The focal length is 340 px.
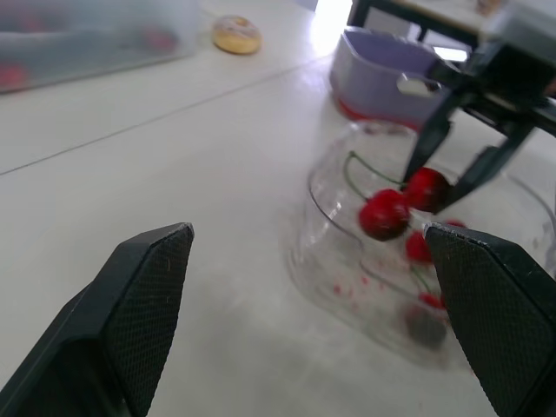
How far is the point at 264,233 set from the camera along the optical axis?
259 millimetres

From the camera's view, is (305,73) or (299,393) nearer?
(299,393)

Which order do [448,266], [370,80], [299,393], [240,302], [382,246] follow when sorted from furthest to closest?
[370,80], [382,246], [240,302], [299,393], [448,266]

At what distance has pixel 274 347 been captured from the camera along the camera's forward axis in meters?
0.197

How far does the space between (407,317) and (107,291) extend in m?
0.217

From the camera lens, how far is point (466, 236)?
0.267ft

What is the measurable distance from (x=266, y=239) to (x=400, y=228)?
0.314ft

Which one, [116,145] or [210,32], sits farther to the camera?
[210,32]

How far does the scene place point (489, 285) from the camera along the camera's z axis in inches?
2.82

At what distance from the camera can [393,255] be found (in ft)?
0.880

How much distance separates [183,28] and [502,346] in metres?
0.487

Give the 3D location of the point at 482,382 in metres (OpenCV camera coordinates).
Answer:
(0.044, 0.038, 0.074)

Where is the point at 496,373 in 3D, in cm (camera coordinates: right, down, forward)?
(4.5, 3.4, 7.0)

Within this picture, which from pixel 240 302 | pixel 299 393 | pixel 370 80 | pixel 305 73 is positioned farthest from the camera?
pixel 305 73

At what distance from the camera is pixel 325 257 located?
0.834 feet

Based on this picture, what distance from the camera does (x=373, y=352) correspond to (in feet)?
0.687

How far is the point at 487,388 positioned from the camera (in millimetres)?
72

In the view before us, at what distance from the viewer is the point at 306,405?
0.178 m

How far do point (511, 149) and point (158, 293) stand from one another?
22.1cm

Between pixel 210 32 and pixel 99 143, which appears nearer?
pixel 99 143

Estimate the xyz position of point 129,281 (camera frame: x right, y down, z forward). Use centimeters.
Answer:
(-2.8, 1.3, 6.3)

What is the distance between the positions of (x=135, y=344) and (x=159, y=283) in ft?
0.047

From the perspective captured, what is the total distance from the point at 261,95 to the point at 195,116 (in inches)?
4.16
